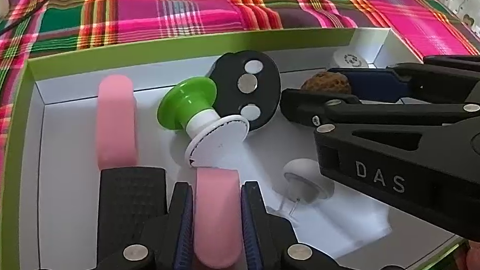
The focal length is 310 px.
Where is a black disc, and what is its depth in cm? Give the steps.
Location: (230, 72)
Edges: (241, 51), (252, 130)
Apparent size = sqrt((252 - 241)^2 + (130 - 51)^2) = 80 px
True size ≈ 4.4 cm
Distance = focal length * true size / apparent size = 310 * 4.4 / 80 = 17.1 cm
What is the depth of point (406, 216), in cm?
14.1
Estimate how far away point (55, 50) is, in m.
0.199
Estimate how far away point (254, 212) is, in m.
0.098
